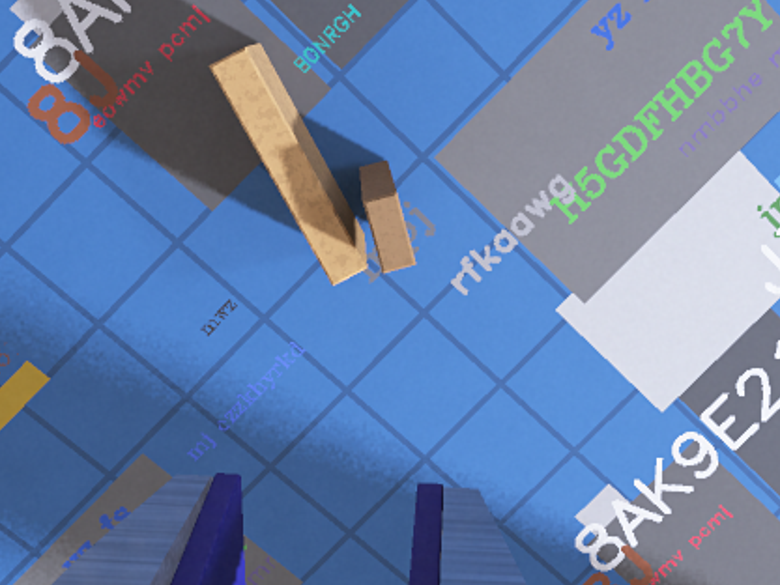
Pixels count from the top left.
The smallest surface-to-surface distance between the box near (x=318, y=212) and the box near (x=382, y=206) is 0.5 centimetres.
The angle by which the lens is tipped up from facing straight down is 17 deg.
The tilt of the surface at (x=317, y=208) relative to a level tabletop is 1 deg.
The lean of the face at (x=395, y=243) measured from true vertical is 90 deg.
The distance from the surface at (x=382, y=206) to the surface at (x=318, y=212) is 2.5 centimetres.
